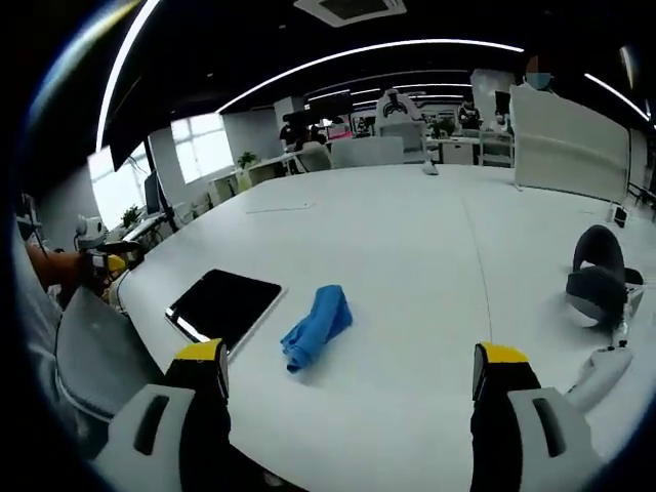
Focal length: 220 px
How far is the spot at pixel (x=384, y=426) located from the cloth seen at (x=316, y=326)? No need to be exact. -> 12 centimeters
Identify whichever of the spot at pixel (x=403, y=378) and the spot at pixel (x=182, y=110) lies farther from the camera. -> the spot at pixel (x=182, y=110)
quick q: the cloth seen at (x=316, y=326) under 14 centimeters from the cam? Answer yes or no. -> no
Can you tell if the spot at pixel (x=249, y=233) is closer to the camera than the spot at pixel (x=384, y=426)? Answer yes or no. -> no
